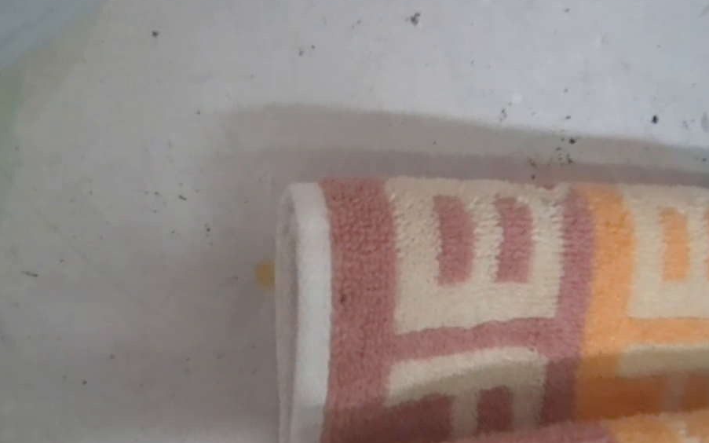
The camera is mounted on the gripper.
Please tell me the depth of pixel <273, 393> as seen from the camera. Give it in centimeters. A rough figure will do. Tell me briefly.

13cm, roughly.

Quick check: how far is pixel <210, 248> from pixel <273, 393>, in centimeters? A rough figure will do. Tell me briefly.

Estimated: 4cm.

How far away does pixel <308, 383> sit from the point where this was shot, in centimeters? A rough figure will do. Tell me briefly.

Depth: 10cm.

Which of pixel <569, 162> or pixel <26, 364> is the shorter distance from the camera? Tell me briefly.

Pixel <26, 364>, I think.

Distance of pixel <439, 215> from the lens, in centimeters? A rough figure will do. Answer in a sentence.

The depth is 11cm.

Give the depth of pixel <210, 248> relative to the camera. Give it in centimeters. A rough figure will do. Tell me briefly.

12cm from the camera.

From the camera, how far is pixel <166, 28>, in centimeters? A rough figure will do. Answer in a sentence.

The depth is 12cm.

